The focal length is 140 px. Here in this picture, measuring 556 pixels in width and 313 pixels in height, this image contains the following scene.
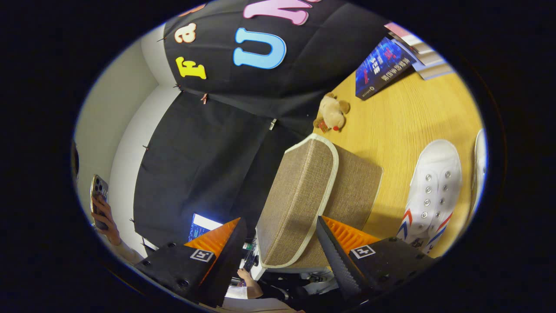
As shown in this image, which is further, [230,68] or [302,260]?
[230,68]

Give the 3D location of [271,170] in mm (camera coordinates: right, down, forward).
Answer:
(-85, 80, 1142)

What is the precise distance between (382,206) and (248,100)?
123.0 cm

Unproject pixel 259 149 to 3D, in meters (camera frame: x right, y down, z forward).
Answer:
(-0.183, -0.119, 1.154)

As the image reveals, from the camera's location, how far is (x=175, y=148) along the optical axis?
1135 mm

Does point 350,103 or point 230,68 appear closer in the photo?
point 350,103

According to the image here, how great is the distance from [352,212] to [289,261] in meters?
0.144

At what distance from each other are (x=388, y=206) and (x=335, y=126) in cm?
36.8

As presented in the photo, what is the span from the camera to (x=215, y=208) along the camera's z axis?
1.102 m

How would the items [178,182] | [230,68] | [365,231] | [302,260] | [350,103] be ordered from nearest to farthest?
[302,260], [365,231], [350,103], [230,68], [178,182]

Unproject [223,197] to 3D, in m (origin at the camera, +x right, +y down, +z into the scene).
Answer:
(-0.504, 0.345, 1.116)

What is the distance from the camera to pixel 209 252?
65 mm

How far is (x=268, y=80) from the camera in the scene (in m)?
0.807

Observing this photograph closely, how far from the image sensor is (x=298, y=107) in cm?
102.1

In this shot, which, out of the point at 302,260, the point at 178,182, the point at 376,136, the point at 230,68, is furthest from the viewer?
the point at 178,182

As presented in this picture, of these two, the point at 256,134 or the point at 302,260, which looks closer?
the point at 302,260

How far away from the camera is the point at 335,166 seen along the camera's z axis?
0.196 metres

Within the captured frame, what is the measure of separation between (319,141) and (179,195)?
145.4 cm

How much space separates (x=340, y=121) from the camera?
0.458m

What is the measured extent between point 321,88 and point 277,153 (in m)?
0.659

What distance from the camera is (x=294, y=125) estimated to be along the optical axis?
115.1 centimetres

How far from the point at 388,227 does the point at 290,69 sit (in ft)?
2.917

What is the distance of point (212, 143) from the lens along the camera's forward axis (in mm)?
1156
